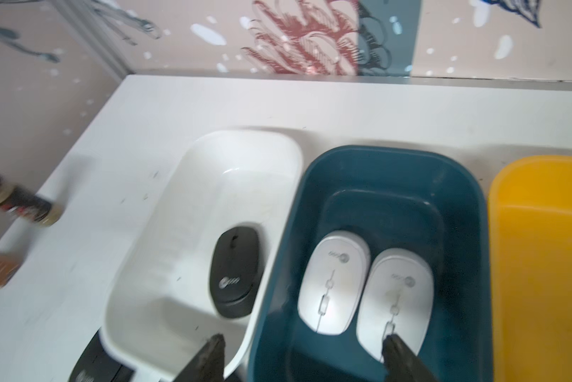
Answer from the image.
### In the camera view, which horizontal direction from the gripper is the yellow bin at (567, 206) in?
right

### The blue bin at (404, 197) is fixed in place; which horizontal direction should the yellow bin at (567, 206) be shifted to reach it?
left

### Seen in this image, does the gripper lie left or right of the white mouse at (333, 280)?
left

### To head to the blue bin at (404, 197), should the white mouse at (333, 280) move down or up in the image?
up

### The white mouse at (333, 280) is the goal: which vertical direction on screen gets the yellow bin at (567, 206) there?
down

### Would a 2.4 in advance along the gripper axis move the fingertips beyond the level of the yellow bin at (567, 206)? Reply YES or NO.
NO

